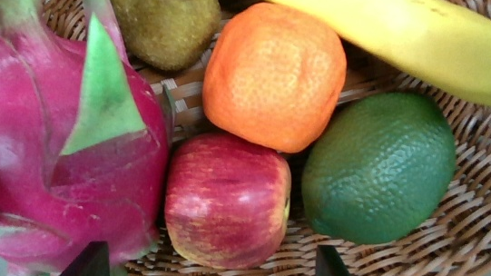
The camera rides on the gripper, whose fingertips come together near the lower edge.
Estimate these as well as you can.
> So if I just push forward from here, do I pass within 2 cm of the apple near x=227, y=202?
No.
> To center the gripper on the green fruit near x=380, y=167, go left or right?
Right.
